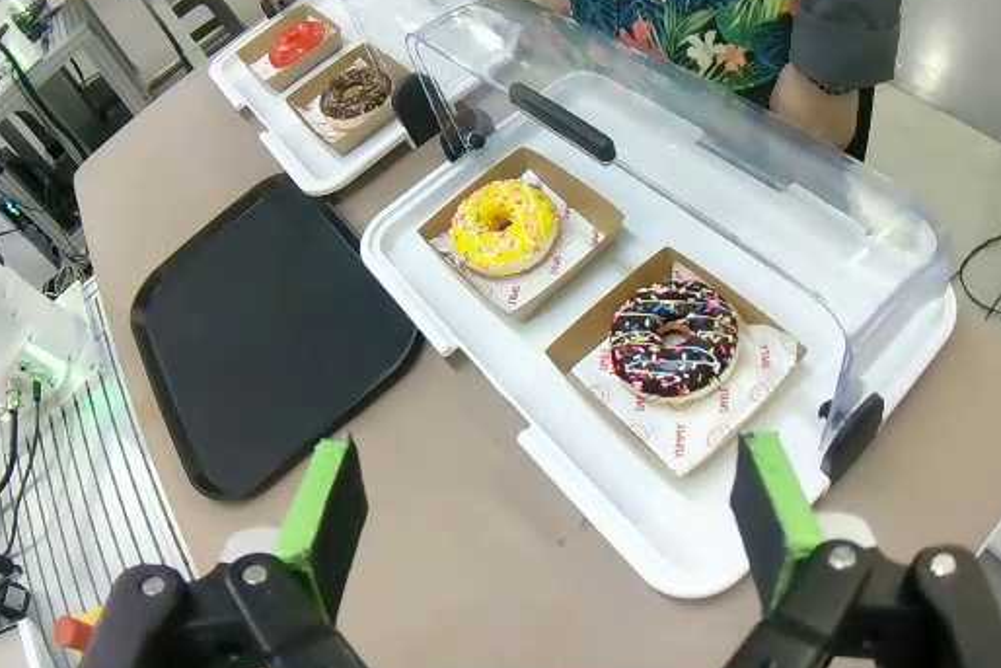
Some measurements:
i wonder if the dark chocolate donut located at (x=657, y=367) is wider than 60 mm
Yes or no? Yes.
